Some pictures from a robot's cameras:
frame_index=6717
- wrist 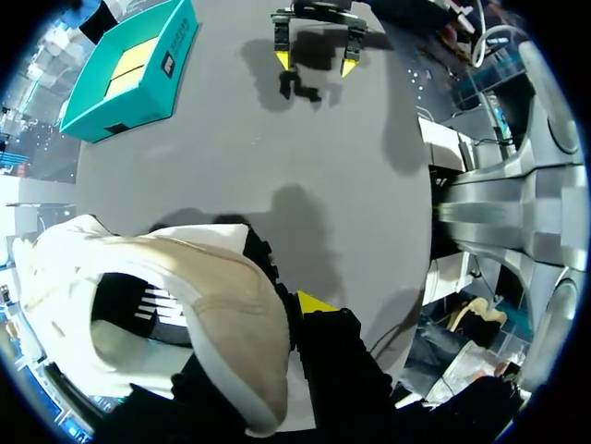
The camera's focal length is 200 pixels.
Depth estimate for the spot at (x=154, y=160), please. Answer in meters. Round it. 0.33
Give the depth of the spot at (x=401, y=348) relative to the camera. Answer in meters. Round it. 0.42
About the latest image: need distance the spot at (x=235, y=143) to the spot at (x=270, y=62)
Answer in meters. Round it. 0.23
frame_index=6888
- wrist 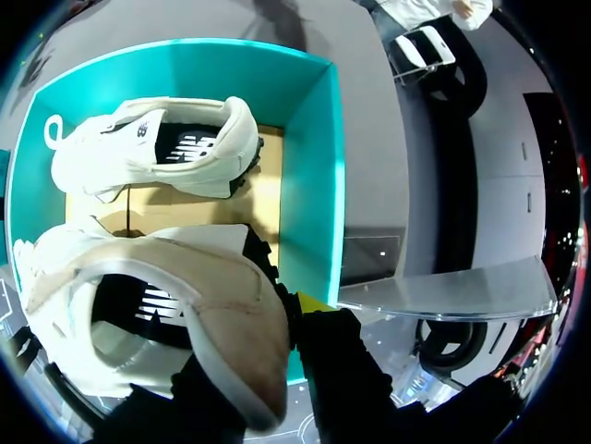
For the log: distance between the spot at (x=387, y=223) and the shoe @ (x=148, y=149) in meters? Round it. 0.38
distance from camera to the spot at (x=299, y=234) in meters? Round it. 0.20
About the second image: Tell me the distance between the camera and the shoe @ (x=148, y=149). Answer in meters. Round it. 0.12
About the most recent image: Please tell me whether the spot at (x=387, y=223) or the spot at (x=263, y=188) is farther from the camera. spot at (x=387, y=223)
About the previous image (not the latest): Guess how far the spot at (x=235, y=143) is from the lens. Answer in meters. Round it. 0.35
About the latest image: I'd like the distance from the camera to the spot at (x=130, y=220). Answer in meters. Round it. 0.20
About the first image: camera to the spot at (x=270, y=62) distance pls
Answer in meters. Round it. 0.34
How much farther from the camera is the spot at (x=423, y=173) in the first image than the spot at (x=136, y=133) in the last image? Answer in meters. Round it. 0.28
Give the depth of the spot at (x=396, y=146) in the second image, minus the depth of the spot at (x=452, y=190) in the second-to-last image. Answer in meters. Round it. -0.25
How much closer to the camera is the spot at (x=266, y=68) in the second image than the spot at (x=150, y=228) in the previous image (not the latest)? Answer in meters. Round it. 0.20
